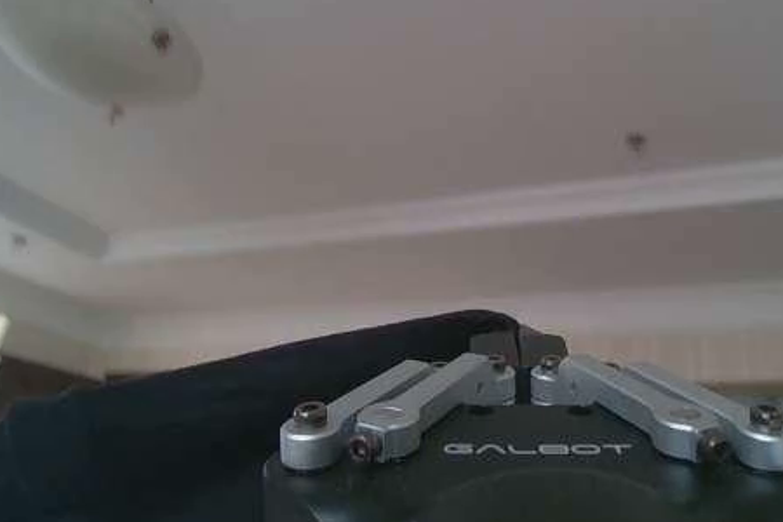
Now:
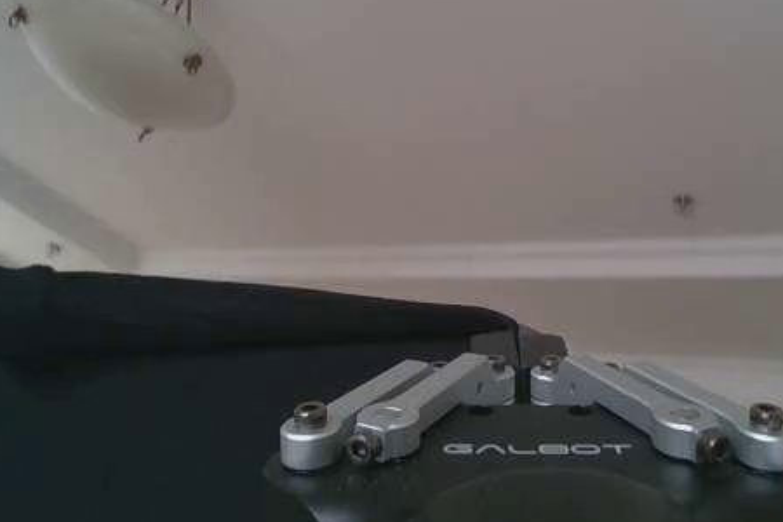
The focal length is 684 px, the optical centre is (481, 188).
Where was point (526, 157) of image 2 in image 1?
[484, 110]
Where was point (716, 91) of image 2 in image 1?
[657, 33]
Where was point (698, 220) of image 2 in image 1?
[648, 155]
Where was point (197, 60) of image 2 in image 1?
[165, 36]
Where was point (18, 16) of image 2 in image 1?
out of view
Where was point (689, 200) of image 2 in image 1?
[641, 139]
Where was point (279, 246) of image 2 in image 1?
[248, 218]
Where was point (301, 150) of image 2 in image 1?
[265, 120]
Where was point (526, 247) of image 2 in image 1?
[490, 198]
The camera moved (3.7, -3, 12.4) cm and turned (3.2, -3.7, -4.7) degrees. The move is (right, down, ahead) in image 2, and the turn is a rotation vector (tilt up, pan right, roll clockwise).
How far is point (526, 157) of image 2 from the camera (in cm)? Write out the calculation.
In image 1: (484, 110)
Lens distortion: small
Without the rotation = (484, 110) rotated by (-3.2, 3.7, 4.7) degrees = (533, 151)
Disparity in x = 533 - 526 = 7 px, too small to triangulate
Estimated depth ≈ 245.9 cm
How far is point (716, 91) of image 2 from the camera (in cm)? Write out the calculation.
In image 1: (657, 33)
Lens distortion: small
Without the rotation = (657, 33) rotated by (-3.2, 3.7, 4.7) degrees = (714, 87)
Disparity in y = 87 - 91 = -4 px, too small to triangulate
Estimated depth ≈ 201.0 cm
